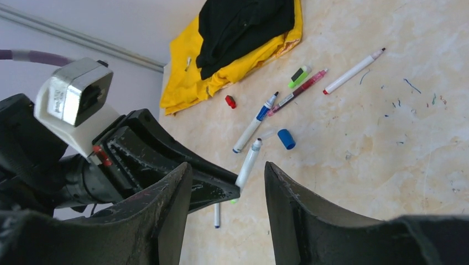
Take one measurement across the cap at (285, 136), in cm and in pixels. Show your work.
Actual size ≈ 3.4 cm
Opposite edges: (280, 129), (293, 148)
Apparent size = √((293 - 280)² + (148 - 129)²) = 23 px
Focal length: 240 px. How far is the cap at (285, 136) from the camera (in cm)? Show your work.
Depth = focal length × actual size / apparent size = 240 × 3.4 / 23 = 35.5 cm
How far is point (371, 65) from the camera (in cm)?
29.1
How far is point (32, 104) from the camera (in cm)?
21.2
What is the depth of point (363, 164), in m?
0.278
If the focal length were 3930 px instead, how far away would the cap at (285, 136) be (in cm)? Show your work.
Depth = focal length × actual size / apparent size = 3930 × 3.4 / 23 = 581.0 cm
